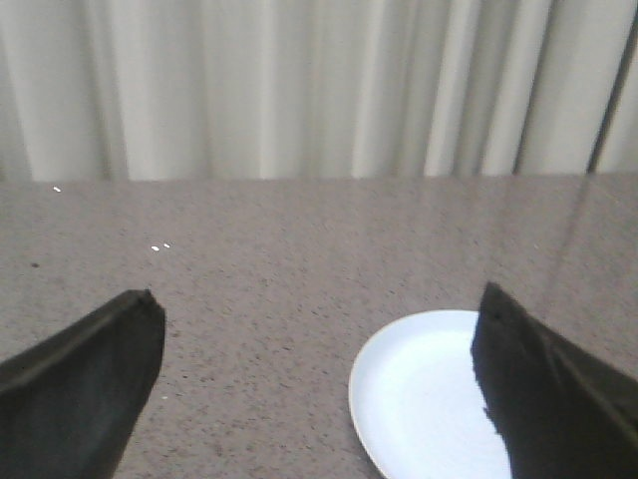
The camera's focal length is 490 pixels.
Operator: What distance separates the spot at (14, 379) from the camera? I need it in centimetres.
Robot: 7
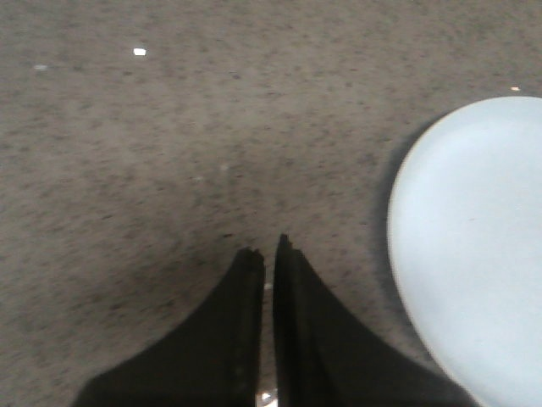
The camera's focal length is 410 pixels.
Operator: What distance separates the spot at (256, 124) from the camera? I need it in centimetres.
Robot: 25
